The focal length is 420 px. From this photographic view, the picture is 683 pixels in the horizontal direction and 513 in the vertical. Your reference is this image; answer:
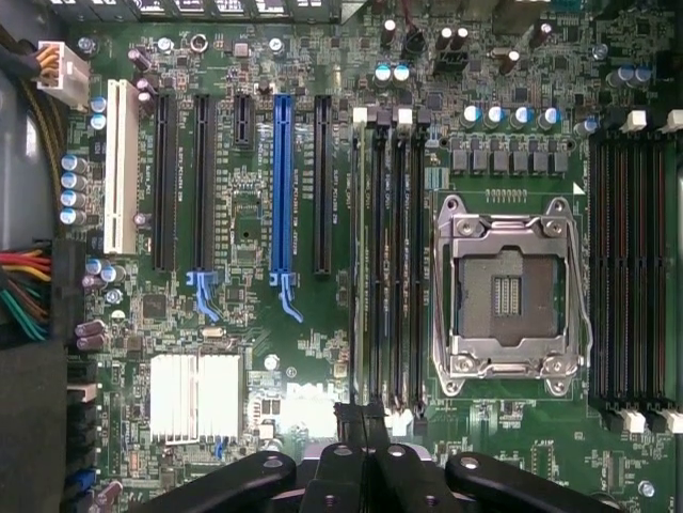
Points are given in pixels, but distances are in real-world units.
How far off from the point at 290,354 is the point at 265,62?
15.4 cm

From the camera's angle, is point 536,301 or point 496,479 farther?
point 536,301

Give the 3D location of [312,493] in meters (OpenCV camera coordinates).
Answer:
(-0.006, 0.045, 0.082)

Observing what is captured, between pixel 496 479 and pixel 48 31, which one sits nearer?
pixel 496 479

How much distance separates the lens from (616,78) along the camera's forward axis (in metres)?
0.216

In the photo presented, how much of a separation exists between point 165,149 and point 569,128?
20.9 cm

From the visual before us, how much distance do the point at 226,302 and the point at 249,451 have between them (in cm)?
7.8

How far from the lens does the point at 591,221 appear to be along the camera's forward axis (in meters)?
0.219

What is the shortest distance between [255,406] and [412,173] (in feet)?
0.477

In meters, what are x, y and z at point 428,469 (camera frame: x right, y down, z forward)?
(0.019, 0.046, 0.092)

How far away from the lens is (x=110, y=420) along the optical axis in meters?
0.217

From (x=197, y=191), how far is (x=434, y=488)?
18.2 cm

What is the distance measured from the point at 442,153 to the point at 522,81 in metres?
0.058

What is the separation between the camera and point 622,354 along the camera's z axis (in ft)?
0.704

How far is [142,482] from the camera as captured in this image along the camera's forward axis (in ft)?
0.712

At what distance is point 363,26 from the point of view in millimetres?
221

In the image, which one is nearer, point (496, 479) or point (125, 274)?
point (496, 479)

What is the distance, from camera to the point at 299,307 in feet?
0.717

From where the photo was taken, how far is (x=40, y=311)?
0.192 meters

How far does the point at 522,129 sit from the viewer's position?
0.220m

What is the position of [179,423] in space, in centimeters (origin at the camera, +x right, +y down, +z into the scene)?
(-8.0, 8.1, 20.8)
